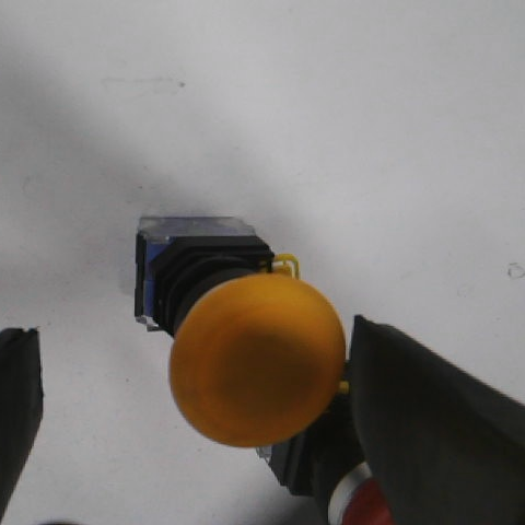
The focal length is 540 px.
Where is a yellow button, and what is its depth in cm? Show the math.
Location: (258, 352)
Endpoints: (171, 359), (343, 359)
Size in the image = 343 - 171 = 172 px
Physical size ≈ 3.7 cm
Depth = focal length × physical size / size in the image = 540 × 3.7 / 172 = 11.6 cm
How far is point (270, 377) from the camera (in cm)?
11.0
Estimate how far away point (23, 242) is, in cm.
16.6
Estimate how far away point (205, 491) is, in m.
0.207
